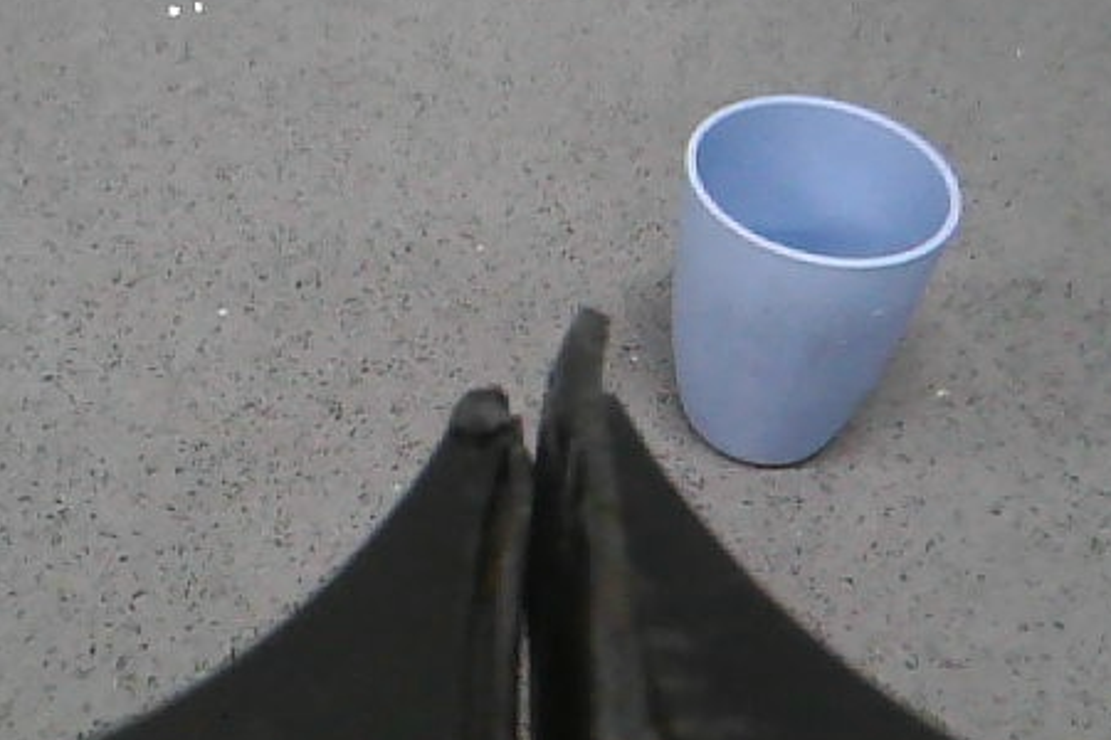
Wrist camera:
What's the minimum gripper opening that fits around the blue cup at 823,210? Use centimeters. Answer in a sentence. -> From the image, the width of the blue cup at 823,210 is estimated at 7.1 centimeters.
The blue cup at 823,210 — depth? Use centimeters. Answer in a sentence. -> In this image, the depth of the blue cup at 823,210 is roughly 40.2 centimeters.
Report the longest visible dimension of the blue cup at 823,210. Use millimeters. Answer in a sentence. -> Judging from the image, the blue cup at 823,210 is about 117 millimeters long.
